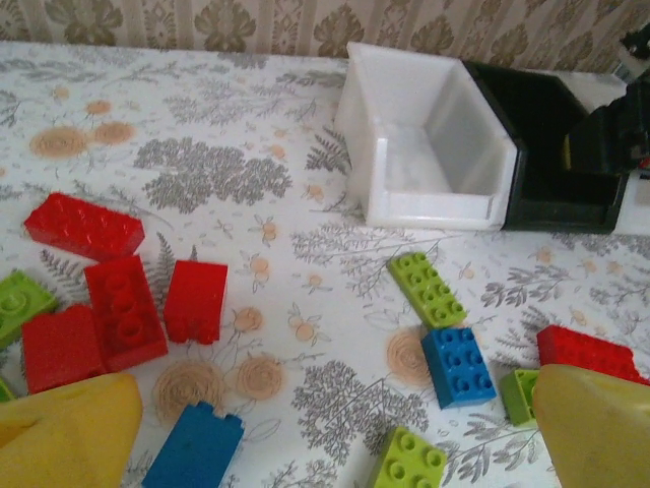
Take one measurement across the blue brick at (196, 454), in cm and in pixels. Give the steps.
Actual size ≈ 3.2 cm
Opposite edges: (166, 440), (227, 469)
Size in pixels = √((227 − 166)² + (469 − 440)²) = 68 px
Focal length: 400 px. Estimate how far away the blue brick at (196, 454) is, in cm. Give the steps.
Distance = focal length × actual size / size in pixels = 400 × 3.2 / 68 = 18.8 cm
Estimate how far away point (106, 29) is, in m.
0.419
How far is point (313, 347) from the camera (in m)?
0.263
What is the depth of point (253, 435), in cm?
22.3
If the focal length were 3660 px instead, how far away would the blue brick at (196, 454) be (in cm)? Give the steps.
Distance = focal length × actual size / size in pixels = 3660 × 3.2 / 68 = 172.2 cm
